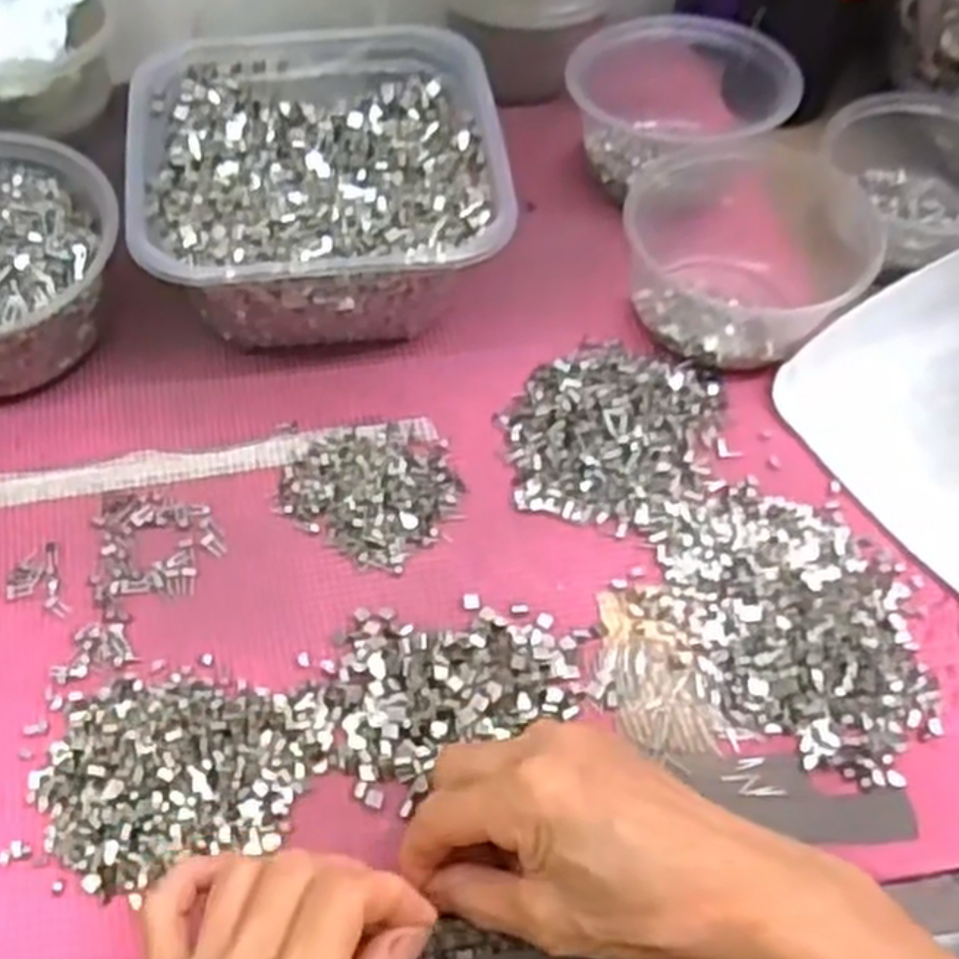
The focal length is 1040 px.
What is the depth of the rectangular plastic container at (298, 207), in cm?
52.4
